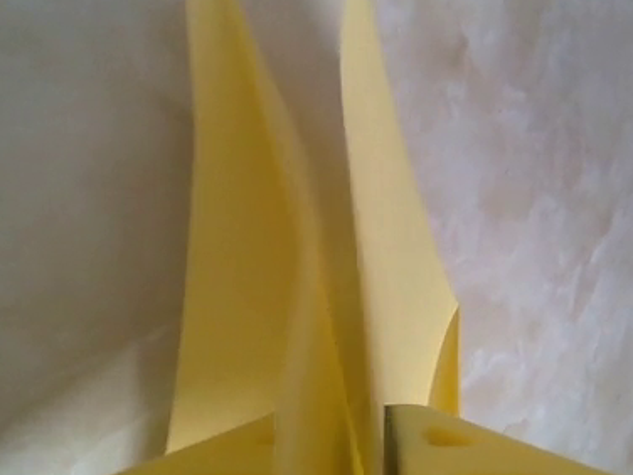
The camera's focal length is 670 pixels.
Q: Camera-wise, the spot at (x=122, y=457) or the spot at (x=458, y=155), which is closer?
1. the spot at (x=122, y=457) 2. the spot at (x=458, y=155)
A: 1
Q: Give the 3D distance separating the spot at (x=509, y=351) and the spot at (x=413, y=58).
1. 9.7 cm 2. 4.8 cm 3. 19.4 cm
A: 1
Q: In this picture, how far from the camera is the spot at (x=4, y=435)?
1. 6.2 cm 2. 2.4 cm 3. 3.9 cm 4. 10.0 cm
A: 4
Q: hey which is further back, the spot at (x=191, y=450) or the spot at (x=509, y=351)
1. the spot at (x=509, y=351) 2. the spot at (x=191, y=450)
A: 1
Q: The spot at (x=14, y=245) — depth?
1. 9.8 cm 2. 5.4 cm 3. 1.6 cm 4. 2.9 cm
A: 1
Q: Are the camera and the spot at (x=413, y=58) separated by more than 9 cm?
1. No 2. Yes
A: 2
